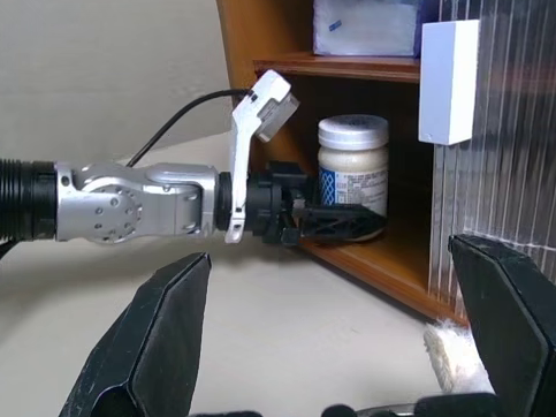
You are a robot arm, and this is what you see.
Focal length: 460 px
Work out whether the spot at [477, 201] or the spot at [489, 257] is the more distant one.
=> the spot at [477, 201]
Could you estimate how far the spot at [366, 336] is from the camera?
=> 28.4 cm
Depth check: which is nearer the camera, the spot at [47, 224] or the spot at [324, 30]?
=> the spot at [47, 224]
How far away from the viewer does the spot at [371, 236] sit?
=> 35.3 cm
